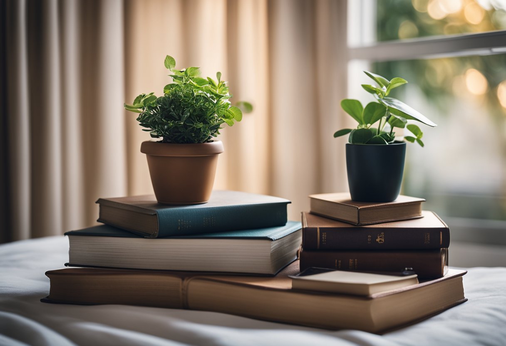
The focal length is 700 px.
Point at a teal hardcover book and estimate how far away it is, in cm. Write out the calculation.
Location: (189, 249)
Opposite edges: (69, 249), (296, 249)
Apparent span = 296 - 69 = 227 px
Actual span ~ 28.7 cm
Depth = focal length * actual span / apparent span = 700 * 28.7 / 227 = 88.5 cm
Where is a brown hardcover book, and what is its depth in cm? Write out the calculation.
Location: (257, 298)
Opposite edges: (51, 285), (464, 301)
Apparent span = sqrt((464 - 51)**2 + (301 - 285)**2) = 413 px
Actual span ~ 48.9 cm
Depth = focal length * actual span / apparent span = 700 * 48.9 / 413 = 82.9 cm
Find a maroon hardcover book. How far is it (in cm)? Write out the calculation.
Location: (375, 234)
Opposite edges: (303, 234), (449, 234)
Apparent span = 449 - 303 = 146 px
Actual span ~ 18.0 cm
Depth = focal length * actual span / apparent span = 700 * 18.0 / 146 = 86.3 cm
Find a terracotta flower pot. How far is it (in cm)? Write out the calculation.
Location: (182, 171)
Opposite edges: (150, 169), (215, 172)
Apparent span = sqrt((215 - 150)**2 + (172 - 169)**2) = 65 px
Actual span ~ 9.0 cm
Depth = focal length * actual span / apparent span = 700 * 9.0 / 65 = 96.9 cm
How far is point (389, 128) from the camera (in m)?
0.99
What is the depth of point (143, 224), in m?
0.91
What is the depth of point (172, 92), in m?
0.94
